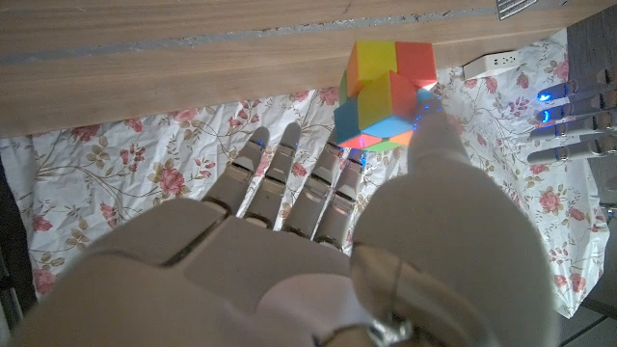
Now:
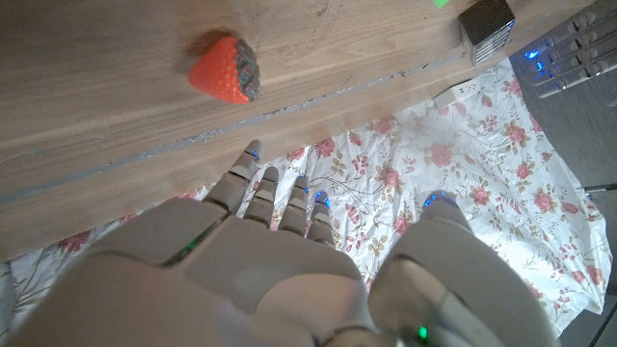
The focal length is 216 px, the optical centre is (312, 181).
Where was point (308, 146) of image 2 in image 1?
[312, 90]
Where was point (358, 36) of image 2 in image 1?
out of view
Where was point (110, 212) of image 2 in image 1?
[113, 109]
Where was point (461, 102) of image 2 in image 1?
[494, 77]
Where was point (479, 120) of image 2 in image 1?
[508, 101]
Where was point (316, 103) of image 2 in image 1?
[313, 32]
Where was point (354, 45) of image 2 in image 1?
out of view
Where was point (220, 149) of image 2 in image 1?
[212, 64]
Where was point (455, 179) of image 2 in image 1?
hidden
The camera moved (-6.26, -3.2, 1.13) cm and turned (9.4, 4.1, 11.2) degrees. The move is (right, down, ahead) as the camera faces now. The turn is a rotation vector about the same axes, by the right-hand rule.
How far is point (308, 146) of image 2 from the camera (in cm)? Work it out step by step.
Same point in image 1: (312, 90)
Lens distortion: small, but non-square pixels can throw off triangulation
Estimated depth: about 59.4 cm
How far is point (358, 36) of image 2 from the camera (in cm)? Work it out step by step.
Same point in image 1: out of view, so can't triangulate
Estimated depth: about 21.8 cm
